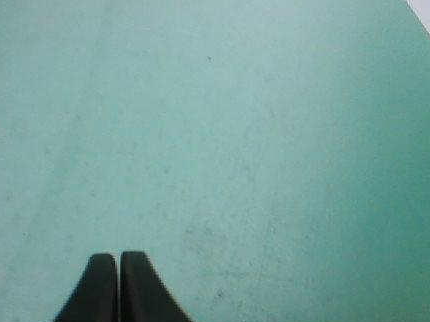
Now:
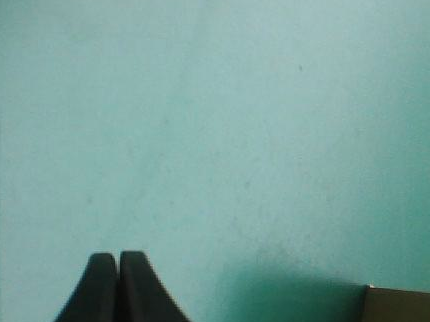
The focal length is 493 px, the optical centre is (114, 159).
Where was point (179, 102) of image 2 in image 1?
[92, 99]
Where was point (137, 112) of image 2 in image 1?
[50, 111]
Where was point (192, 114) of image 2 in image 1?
[106, 109]
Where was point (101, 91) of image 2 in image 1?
[11, 94]
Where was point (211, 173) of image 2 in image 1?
[130, 163]
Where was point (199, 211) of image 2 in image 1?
[121, 199]
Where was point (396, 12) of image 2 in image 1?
[300, 1]
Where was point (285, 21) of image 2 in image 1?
[191, 17]
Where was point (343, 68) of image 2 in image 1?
[252, 56]
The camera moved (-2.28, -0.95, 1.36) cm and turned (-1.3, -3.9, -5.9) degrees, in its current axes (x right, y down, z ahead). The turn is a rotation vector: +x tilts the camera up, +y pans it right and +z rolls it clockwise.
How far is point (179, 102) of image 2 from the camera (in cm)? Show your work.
Same point in image 1: (92, 99)
Lens distortion: small
Corrected for the turn = (92, 99) rotated by (1.3, 3.9, 5.9) degrees = (132, 87)
Shift in x = 132 - 179 = -47 px
Pixels from centre = 132 - 114 = 18 px
Depth = (focal length * move right - pixels from centre * move ahead) / shift = (493 * (-2.28) - 18 * 1.36) / (-47) = (-1124.04 - 24.48) / (-47) = -1148.52 / (-47) = 24.4 cm
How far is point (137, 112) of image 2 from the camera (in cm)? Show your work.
Same point in image 1: (50, 111)
Lens distortion: small
Corrected for the turn = (50, 111) rotated by (1.3, 3.9, 5.9) degrees = (90, 95)
Shift in x = 90 - 137 = -47 px
Pixels from centre = 90 - 114 = -24 px
Depth = (focal length * move right - pixels from centre * move ahead) / shift = (493 * (-2.28) - (-24) * 1.36) / (-47) = (-1124.04 - (-32.64)) / (-47) = -1091.4 / (-47) = 23.2 cm
